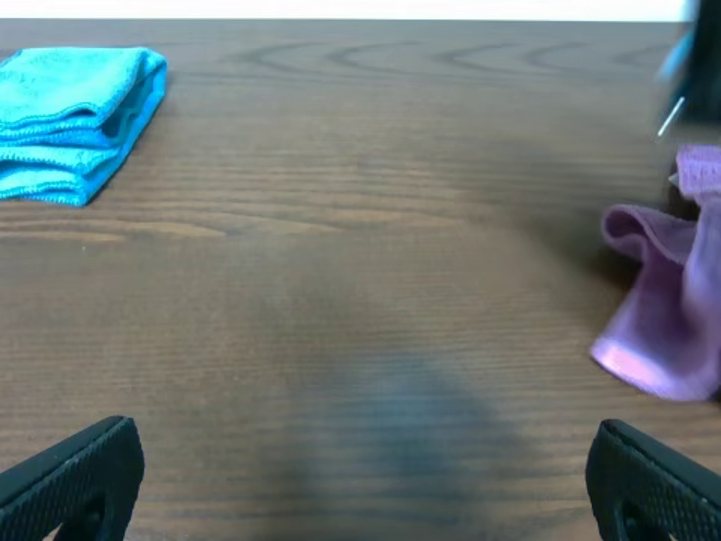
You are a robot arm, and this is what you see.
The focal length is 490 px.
- The cloth at pixel (59, 111) is how far from the camera? I need it in cm. Number only.
= 30.7
- The gripper should point straight at the cloth at pixel (59, 111). How far must it move in each in-plane direction? I need it in cm.
= 19.3 to the left and 2.8 up
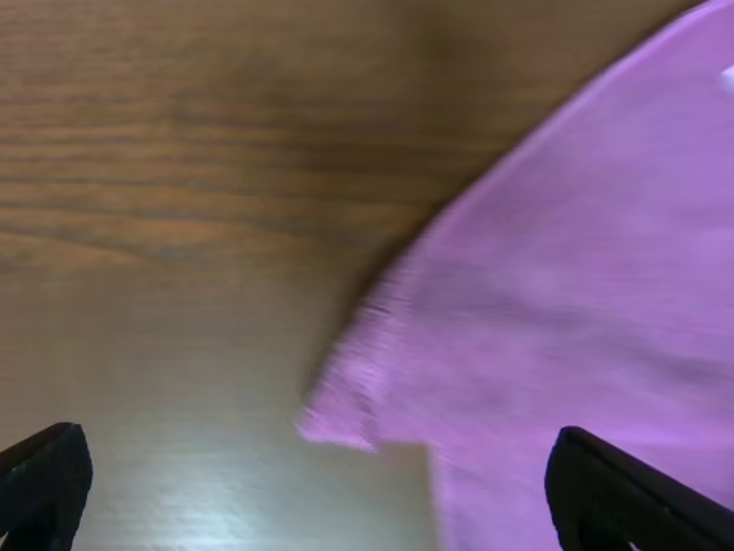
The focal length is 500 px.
- The cloth at pixel (583, 305) is how far from the camera? I need it in cm. Number only.
= 23.7
